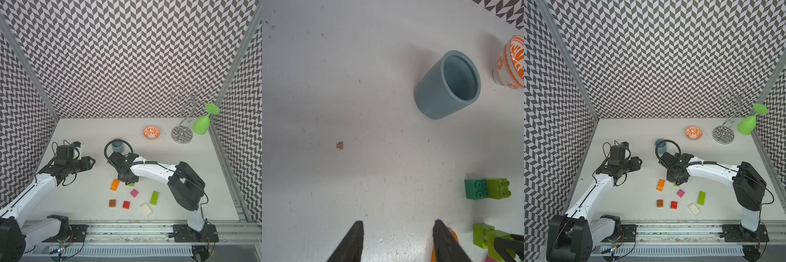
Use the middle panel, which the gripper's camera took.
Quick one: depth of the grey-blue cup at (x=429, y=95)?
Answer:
0.22 m
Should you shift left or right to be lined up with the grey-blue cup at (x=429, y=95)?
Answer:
right
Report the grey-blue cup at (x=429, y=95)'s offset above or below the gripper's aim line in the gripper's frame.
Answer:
up by 0.05 m
